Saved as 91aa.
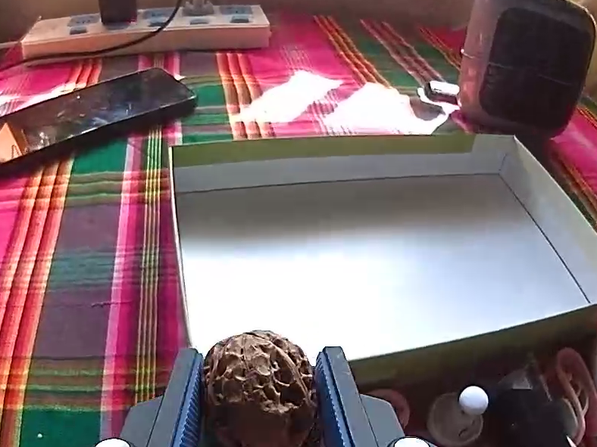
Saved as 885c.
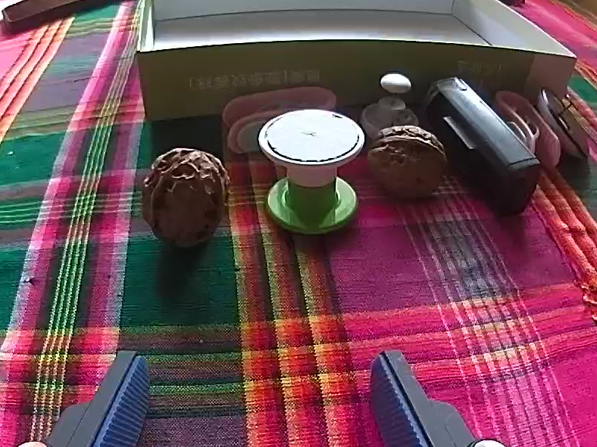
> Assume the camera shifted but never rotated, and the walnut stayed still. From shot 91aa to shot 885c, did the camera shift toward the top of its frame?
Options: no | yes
no
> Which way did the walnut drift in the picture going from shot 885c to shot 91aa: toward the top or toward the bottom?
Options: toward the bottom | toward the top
toward the bottom
